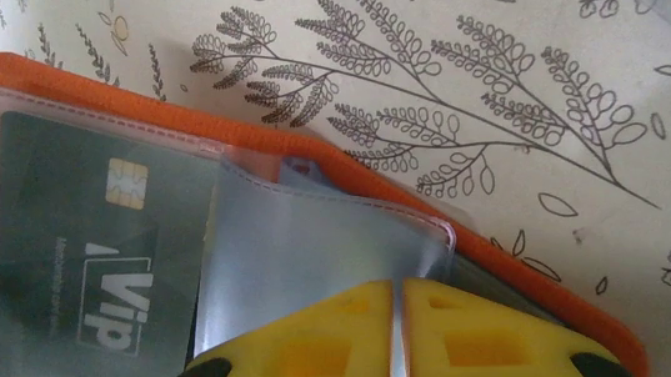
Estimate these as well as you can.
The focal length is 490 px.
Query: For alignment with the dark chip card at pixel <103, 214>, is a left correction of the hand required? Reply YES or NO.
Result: YES
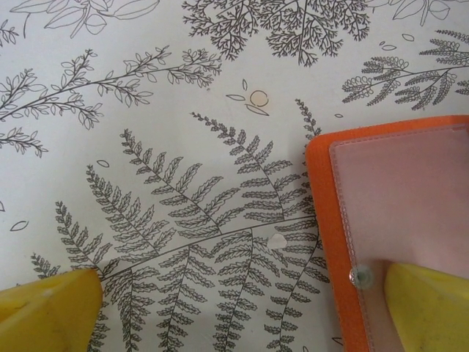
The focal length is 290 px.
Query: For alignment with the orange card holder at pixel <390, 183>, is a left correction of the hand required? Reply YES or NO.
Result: NO
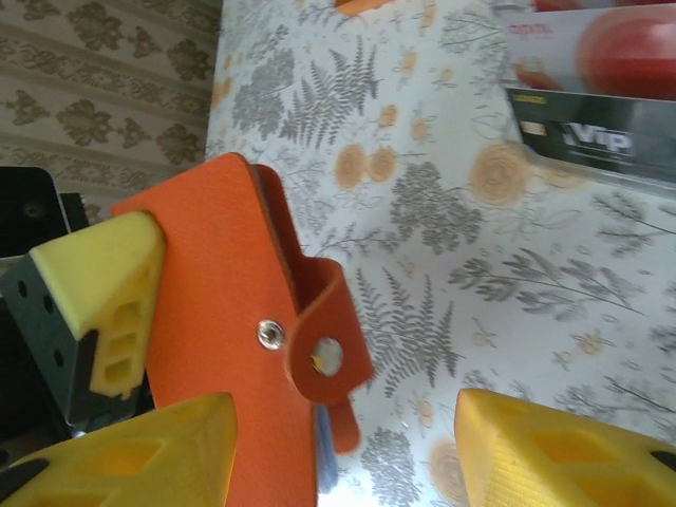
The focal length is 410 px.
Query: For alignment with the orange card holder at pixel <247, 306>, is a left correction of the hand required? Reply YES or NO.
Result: YES
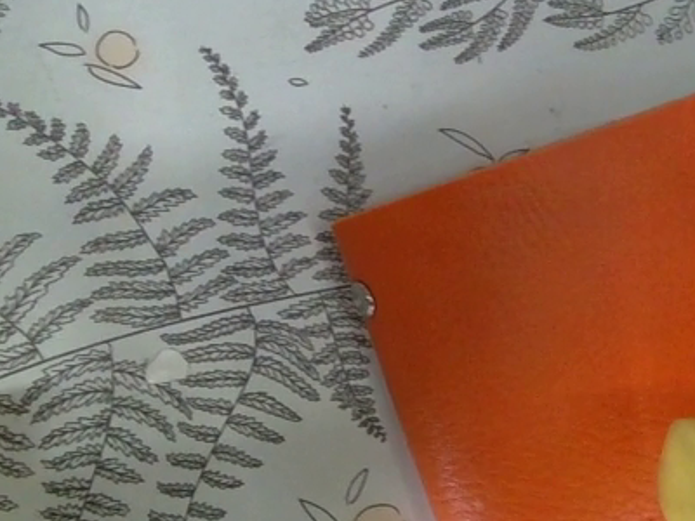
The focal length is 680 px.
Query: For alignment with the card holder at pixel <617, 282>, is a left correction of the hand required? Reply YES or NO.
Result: NO
